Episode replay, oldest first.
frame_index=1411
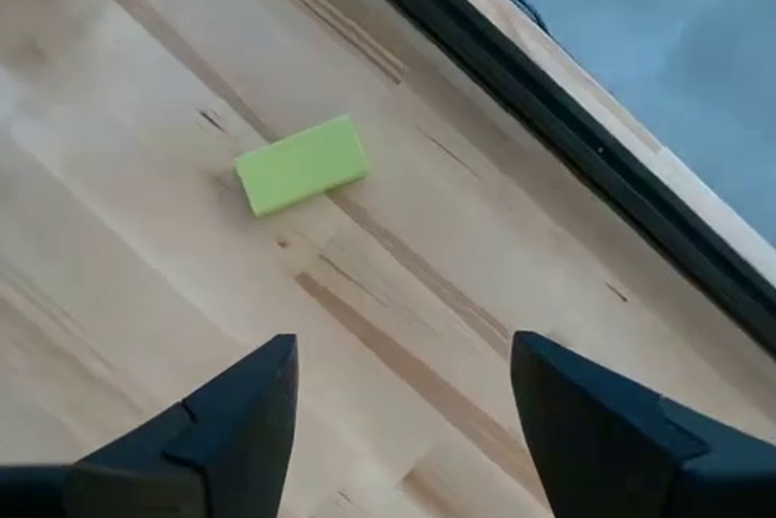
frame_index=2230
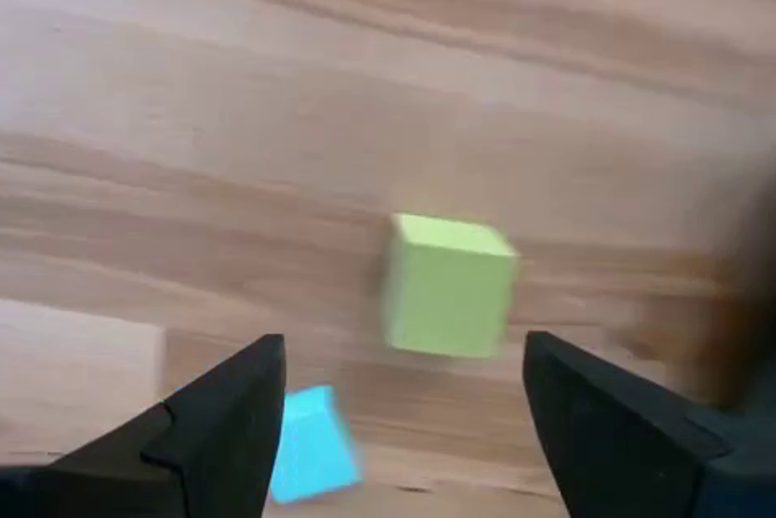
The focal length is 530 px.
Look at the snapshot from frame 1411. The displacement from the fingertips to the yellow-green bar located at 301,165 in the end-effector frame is 4 cm to the left, 1 cm up and 17 cm forward.
